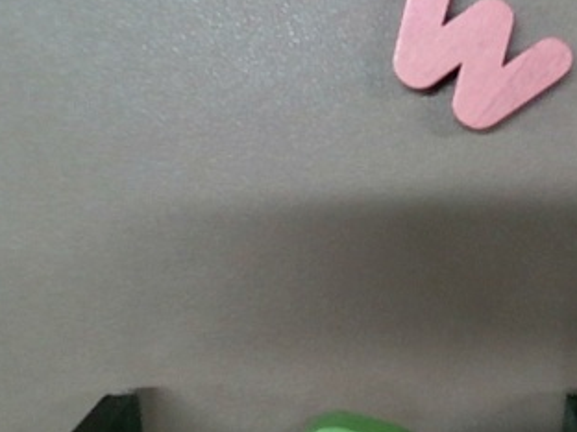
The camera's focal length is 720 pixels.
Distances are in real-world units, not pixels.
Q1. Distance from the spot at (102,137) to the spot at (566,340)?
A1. Approximately 10.5 centimeters.

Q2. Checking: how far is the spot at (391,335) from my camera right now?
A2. It's roughly 15.1 centimeters from the lens.

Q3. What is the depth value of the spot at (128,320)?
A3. The spot at (128,320) sits about 16.0 centimeters away.

